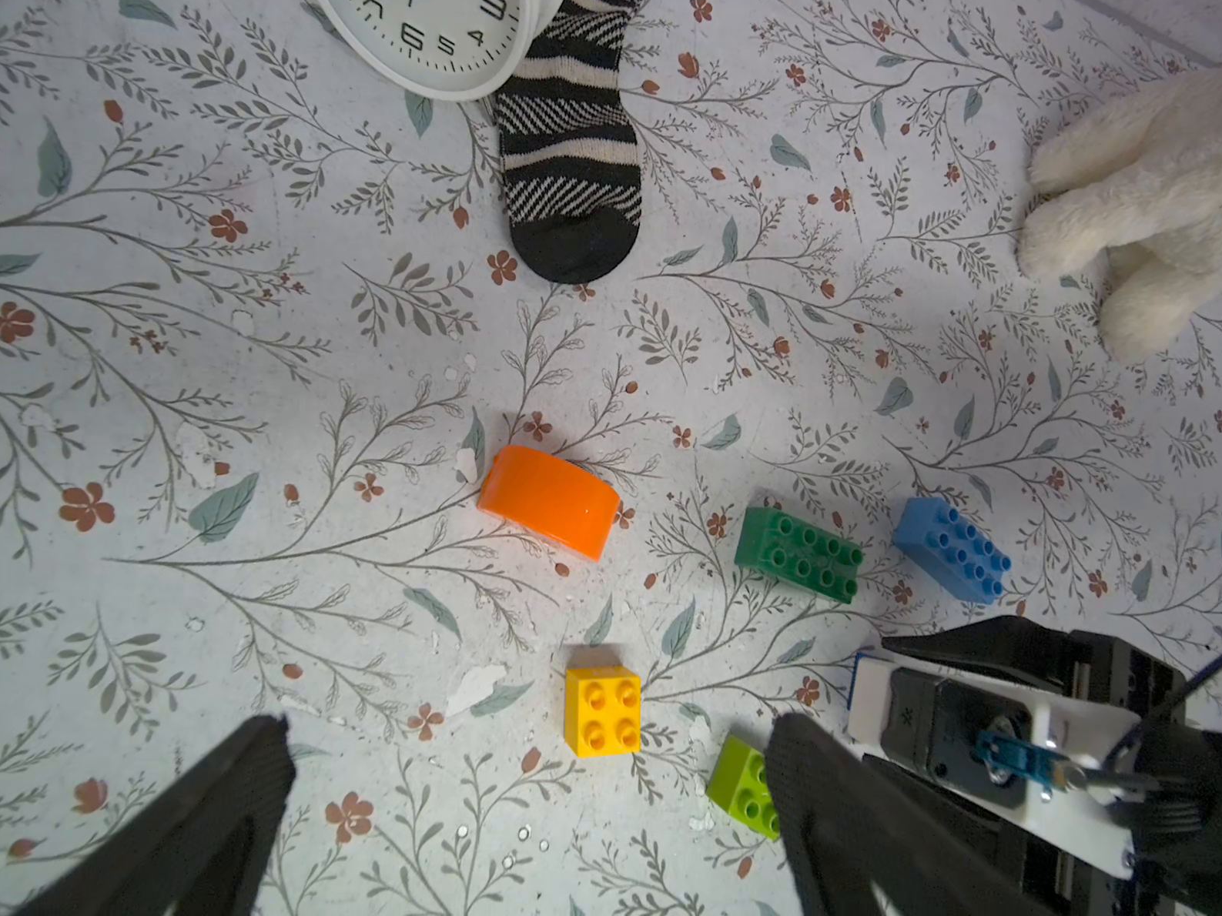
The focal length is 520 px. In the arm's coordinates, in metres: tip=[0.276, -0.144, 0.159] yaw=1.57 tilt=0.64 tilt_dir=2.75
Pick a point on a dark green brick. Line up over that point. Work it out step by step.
Dark green brick: pixel (790, 548)
Going straight down, the gripper lands at: (452, 606)
Gap right in the picture ≈ 0.176 m
Gap up in the picture ≈ 0.023 m
Picture right, in the arm's axes = (cos(yaw), sin(yaw)) = (cos(1.57), sin(1.57)) = (0.001, 1.000)
Picture up, in the arm's axes = (-sin(yaw), cos(yaw)) = (-1.000, 0.001)
Move = gap right · picture right + gap up · picture up = 0.176 · (0.001, 1.000) + 0.023 · (-1.000, 0.001) = (-0.023, 0.176) m
Target = tip + move = (0.276, -0.144) + (-0.023, 0.176) = (0.253, 0.032) m
Distance to move = √((-0.023)² + 0.176²) = 0.177 m
Lined up before moving (within 0.02 m)? 0.177 ≥ 0.02, so no
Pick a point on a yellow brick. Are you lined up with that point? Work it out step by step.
Yellow brick: pixel (600, 728)
Going straight down, the gripper lands at: (452, 606)
Gap right in the picture ≈ 0.066 m
Gap up in the picture ≈ -0.050 m
Picture right, in the arm's axes = (cos(yaw), sin(yaw)) = (cos(1.57), sin(1.57)) = (0.001, 1.000)
Picture up, in the arm's axes = (-sin(yaw), cos(yaw)) = (-1.000, 0.001)
Move = gap right · picture right + gap up · picture up = 0.066 · (0.001, 1.000) + (-0.050) · (-1.000, 0.001) = (0.050, 0.066) m
Target = tip + move = (0.276, -0.144) + (0.050, 0.066) = (0.326, -0.078) m
Distance to move = √(0.050² + 0.066²) = 0.083 m
Lined up (within 0.02 m)? 0.083 ≥ 0.02, so no
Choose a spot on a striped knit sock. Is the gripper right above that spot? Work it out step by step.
Striped knit sock: pixel (570, 148)
Going straight down, the gripper lands at: (452, 606)
Gap right in the picture ≈ 0.056 m
Gap up in the picture ≈ 0.219 m
Picture right, in the arm's axes = (cos(yaw), sin(yaw)) = (cos(1.57), sin(1.57)) = (0.001, 1.000)
Picture up, in the arm's axes = (-sin(yaw), cos(yaw)) = (-1.000, 0.001)
Move = gap right · picture right + gap up · picture up = 0.056 · (0.001, 1.000) + 0.219 · (-1.000, 0.001) = (-0.219, 0.056) m
Target = tip + move = (0.276, -0.144) + (-0.219, 0.056) = (0.057, -0.088) m
Distance to move = √((-0.219)² + 0.056²) = 0.226 m
Lined up (within 0.02 m)? 0.226 ≥ 0.02, so no
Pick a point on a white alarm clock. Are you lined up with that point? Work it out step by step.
White alarm clock: pixel (446, 41)
Going straight down, the gripper lands at: (452, 606)
Gap right in the picture ≈ -0.010 m
Gap up in the picture ≈ 0.241 m
Picture right, in the arm's axes = (cos(yaw), sin(yaw)) = (cos(1.57), sin(1.57)) = (0.001, 1.000)
Picture up, in the arm's axes = (-sin(yaw), cos(yaw)) = (-1.000, 0.001)
Move = gap right · picture right + gap up · picture up = -0.010 · (0.001, 1.000) + 0.241 · (-1.000, 0.001) = (-0.241, -0.010) m
Target = tip + move = (0.276, -0.144) + (-0.241, -0.010) = (0.035, -0.154) m
Distance to move = √((-0.241)² + (-0.010)²) = 0.241 m
Lined up (within 0.02 m)? 0.241 ≥ 0.02, so no
